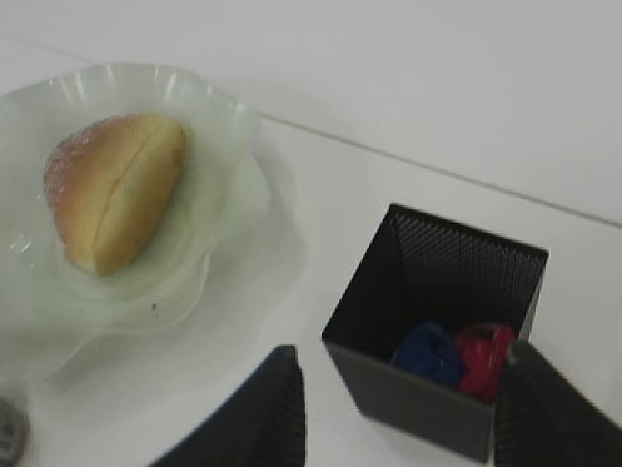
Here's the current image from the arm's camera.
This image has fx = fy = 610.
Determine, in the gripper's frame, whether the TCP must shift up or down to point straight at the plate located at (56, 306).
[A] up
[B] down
B
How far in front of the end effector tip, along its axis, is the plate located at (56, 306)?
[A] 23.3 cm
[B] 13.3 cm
A
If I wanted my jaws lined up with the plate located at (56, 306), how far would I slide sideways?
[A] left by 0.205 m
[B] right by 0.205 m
A
